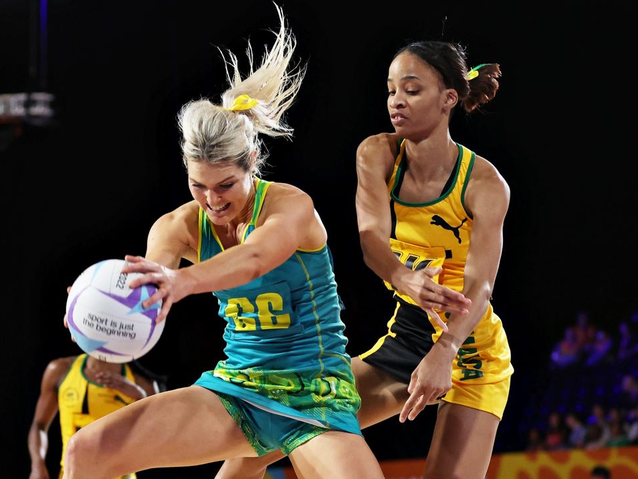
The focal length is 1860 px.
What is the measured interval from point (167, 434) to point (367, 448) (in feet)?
1.73

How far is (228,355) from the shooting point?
16.8ft

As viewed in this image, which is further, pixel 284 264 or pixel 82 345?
pixel 284 264

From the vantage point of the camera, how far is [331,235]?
1317 centimetres

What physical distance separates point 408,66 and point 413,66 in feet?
0.05

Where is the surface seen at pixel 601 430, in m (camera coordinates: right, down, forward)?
(1.99, 1.34, 13.08)

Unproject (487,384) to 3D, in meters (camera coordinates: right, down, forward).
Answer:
(0.53, 0.46, 5.85)

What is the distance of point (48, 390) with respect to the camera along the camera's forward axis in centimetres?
1085

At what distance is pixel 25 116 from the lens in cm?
1368

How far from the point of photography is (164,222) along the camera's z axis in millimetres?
4820

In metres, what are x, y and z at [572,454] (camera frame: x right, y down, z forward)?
(1.60, 1.35, 11.70)

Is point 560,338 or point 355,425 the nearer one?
point 355,425

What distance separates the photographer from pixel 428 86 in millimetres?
5743

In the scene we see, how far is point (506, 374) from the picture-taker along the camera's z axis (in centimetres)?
598

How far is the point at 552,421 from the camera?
1322 centimetres

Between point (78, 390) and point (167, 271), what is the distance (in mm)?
6556

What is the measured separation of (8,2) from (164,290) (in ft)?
35.2

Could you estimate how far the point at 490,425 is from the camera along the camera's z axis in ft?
19.0

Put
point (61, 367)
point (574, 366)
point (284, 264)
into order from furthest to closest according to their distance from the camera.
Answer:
1. point (574, 366)
2. point (61, 367)
3. point (284, 264)

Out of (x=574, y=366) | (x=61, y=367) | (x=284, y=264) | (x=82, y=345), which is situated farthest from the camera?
(x=574, y=366)

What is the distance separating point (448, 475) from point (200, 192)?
1415mm

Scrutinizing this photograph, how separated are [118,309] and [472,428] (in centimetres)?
202

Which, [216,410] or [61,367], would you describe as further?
[61,367]
